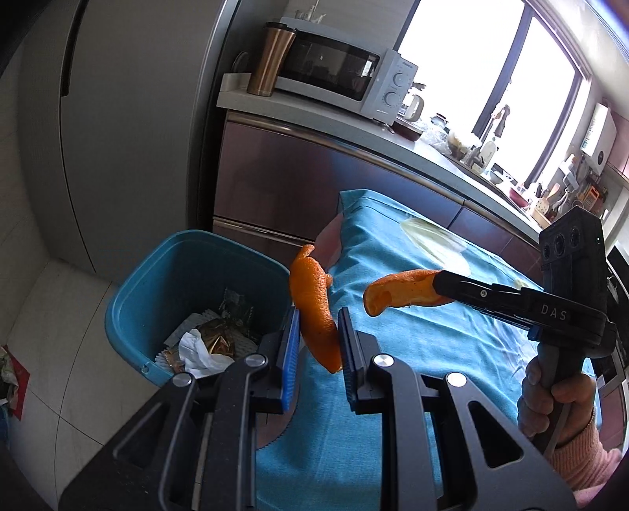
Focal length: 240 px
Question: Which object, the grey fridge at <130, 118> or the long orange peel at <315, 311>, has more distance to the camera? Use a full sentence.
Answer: Ranking the grey fridge at <130, 118> and the long orange peel at <315, 311> by depth, the farther comes out as the grey fridge.

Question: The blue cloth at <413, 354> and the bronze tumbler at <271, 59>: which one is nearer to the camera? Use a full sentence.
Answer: When the blue cloth at <413, 354> and the bronze tumbler at <271, 59> are compared by distance to the camera, the closer is the blue cloth.

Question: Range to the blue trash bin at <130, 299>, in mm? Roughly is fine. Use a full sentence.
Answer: The camera is separated from the blue trash bin at <130, 299> by 209 millimeters.

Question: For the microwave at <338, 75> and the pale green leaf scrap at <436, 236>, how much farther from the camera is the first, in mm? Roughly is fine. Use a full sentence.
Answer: Relative to the camera, the microwave at <338, 75> is deeper than the pale green leaf scrap at <436, 236> by 159 millimeters.

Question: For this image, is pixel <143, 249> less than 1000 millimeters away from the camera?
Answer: yes

